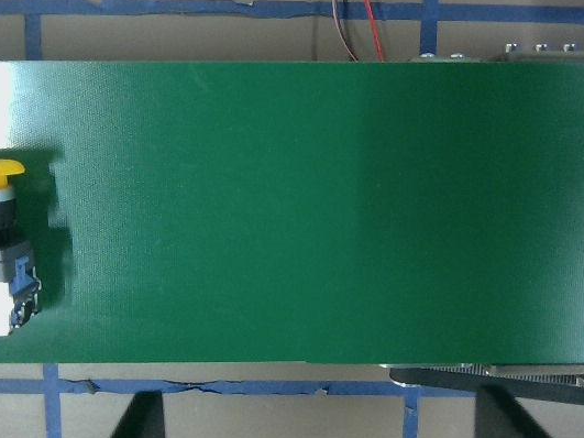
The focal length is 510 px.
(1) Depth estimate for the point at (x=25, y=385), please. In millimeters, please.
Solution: Looks like 333 mm.
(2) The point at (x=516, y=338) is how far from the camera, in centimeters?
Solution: Estimated at 26.3 cm.
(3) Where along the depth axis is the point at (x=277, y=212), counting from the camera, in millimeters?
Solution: 252 mm or so.
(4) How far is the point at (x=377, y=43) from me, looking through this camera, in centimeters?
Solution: Roughly 30.6 cm.
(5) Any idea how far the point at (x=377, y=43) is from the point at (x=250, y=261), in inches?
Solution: Best guess: 6.1 in.
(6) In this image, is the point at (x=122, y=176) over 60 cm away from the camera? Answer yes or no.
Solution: no
